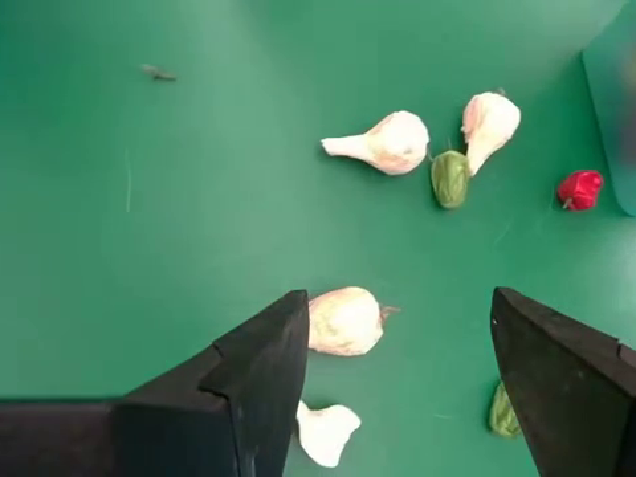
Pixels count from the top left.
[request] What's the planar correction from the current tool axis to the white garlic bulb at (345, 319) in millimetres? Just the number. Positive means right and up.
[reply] (-17, -74)
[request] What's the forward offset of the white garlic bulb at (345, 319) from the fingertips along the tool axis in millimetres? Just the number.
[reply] 116
